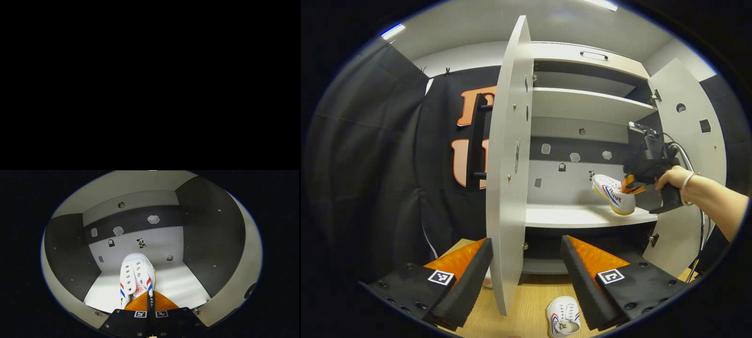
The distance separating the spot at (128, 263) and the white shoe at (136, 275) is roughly 0.037m.
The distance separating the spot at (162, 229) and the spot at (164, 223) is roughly 0.031m.
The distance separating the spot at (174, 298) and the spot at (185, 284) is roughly 0.083m.
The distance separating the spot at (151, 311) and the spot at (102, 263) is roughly 0.418m.
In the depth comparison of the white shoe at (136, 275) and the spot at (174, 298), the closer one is the white shoe at (136, 275).
